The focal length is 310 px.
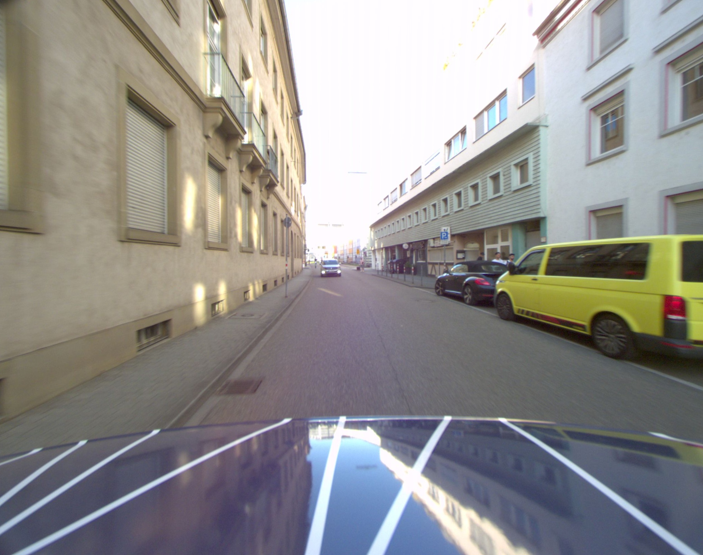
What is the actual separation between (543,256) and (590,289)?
1406 millimetres

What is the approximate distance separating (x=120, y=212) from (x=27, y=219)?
4.54ft

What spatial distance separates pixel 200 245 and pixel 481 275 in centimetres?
825

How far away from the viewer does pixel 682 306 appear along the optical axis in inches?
160

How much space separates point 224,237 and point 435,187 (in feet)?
53.5

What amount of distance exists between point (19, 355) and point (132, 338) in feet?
5.23

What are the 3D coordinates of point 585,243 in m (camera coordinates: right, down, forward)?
(7.25, -1.10, 9.84)

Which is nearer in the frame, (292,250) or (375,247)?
(292,250)

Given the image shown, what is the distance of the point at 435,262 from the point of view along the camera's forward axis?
22866 mm

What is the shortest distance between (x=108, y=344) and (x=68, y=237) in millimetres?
1479

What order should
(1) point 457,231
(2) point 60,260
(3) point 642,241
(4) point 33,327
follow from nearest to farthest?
(4) point 33,327, (2) point 60,260, (3) point 642,241, (1) point 457,231

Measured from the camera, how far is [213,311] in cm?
814

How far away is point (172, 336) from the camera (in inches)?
222

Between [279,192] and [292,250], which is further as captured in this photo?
[292,250]

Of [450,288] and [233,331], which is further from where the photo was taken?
[450,288]

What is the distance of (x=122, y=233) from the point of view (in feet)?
14.3

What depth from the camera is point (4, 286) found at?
2.75 meters

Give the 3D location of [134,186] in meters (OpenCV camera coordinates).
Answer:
(-3.45, -1.44, 4.76)

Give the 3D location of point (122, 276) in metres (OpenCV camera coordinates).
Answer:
(-3.24, -0.03, 4.28)

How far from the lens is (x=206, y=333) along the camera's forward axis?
6.72 meters

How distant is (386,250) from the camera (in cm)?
3865

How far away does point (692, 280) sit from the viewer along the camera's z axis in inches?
161

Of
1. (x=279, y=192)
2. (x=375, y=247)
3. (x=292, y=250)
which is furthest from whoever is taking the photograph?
(x=375, y=247)
